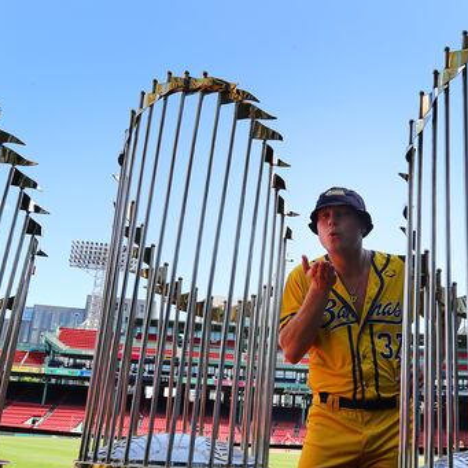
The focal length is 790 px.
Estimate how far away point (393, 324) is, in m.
2.947
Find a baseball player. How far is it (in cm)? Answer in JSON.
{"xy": [346, 360], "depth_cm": 290.8}
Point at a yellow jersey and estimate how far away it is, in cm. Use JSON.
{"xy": [354, 335], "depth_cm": 293.5}
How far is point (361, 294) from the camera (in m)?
3.010
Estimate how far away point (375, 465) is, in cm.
285.1
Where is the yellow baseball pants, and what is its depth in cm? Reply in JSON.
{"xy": [345, 460], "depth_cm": 284.5}
